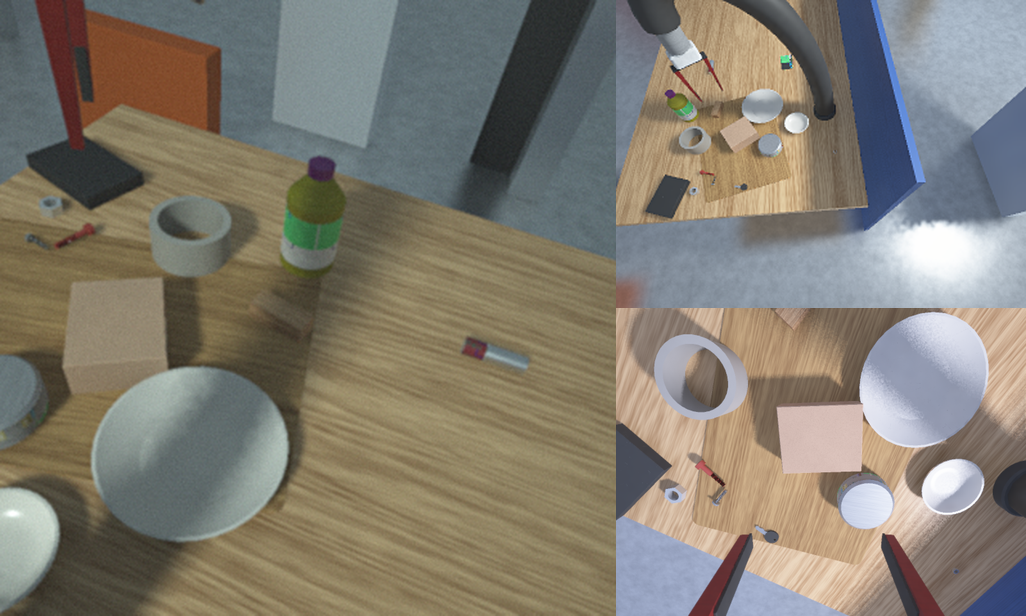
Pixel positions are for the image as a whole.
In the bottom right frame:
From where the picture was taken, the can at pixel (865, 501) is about 34.2 centimetres away.
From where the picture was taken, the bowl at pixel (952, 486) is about 37.1 centimetres away.
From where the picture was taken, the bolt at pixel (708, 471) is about 35.2 centimetres away.
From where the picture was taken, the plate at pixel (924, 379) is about 31.5 centimetres away.
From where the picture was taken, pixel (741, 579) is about 126.8 centimetres away.
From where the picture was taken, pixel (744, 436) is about 34.4 centimetres away.
